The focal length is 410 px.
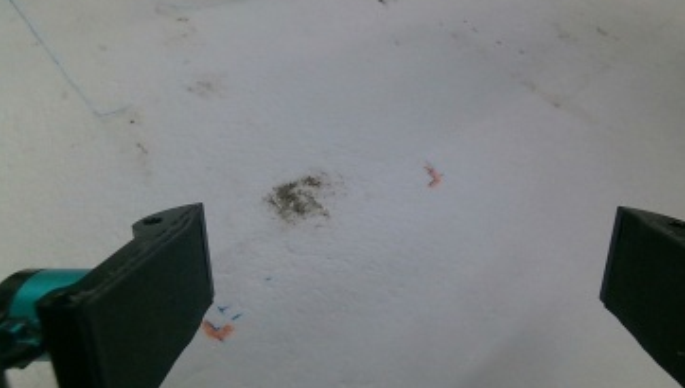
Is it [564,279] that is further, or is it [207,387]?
[564,279]

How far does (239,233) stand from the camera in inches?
5.72

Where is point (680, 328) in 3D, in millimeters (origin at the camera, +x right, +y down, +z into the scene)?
(62, 25, 71)

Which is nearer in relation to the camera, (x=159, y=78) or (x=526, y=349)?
(x=526, y=349)

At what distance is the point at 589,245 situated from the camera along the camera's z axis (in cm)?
15.8

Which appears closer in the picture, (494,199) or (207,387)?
(207,387)

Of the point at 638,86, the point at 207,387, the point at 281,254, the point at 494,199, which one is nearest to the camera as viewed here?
the point at 207,387

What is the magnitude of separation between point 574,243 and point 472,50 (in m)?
0.13

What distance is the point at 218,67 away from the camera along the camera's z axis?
0.647 feet

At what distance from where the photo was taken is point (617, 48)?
0.25m

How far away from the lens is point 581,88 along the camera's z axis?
22.0cm

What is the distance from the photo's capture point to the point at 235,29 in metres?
0.22

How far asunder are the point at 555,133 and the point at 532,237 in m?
0.07

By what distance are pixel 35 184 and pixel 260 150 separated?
7.8cm

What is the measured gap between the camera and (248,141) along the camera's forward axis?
172 millimetres

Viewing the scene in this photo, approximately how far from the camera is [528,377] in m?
0.12

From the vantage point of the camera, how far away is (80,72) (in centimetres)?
18.5

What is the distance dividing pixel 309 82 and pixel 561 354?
0.15 meters

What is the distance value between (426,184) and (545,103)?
0.304 feet

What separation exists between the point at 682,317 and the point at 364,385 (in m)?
0.08

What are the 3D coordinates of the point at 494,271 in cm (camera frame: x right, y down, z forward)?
(5.6, 2.8, 14.6)

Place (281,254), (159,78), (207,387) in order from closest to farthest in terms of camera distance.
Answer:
(207,387), (281,254), (159,78)

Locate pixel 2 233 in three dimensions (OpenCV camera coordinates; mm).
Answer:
(-108, 13, 137)
